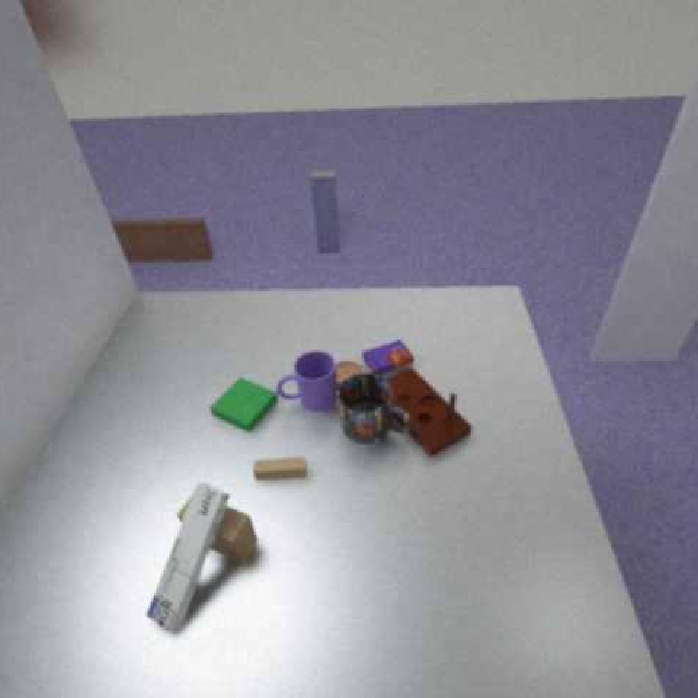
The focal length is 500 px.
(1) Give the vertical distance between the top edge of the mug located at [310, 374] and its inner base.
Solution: about 8 cm
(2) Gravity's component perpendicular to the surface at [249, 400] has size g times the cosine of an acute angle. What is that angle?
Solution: about 0 deg
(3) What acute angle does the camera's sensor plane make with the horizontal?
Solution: about 48 deg
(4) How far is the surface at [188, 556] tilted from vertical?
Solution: about 56 deg
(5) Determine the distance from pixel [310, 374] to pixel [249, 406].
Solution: about 12 cm
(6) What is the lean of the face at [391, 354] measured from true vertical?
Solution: about 89 deg
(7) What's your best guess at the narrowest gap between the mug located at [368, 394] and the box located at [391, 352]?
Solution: about 7 cm
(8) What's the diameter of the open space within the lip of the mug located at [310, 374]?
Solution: about 7 cm
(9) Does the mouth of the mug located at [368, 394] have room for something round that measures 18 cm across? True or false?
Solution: false
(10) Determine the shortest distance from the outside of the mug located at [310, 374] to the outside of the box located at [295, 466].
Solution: about 11 cm
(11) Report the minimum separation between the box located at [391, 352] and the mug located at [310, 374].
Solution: about 8 cm
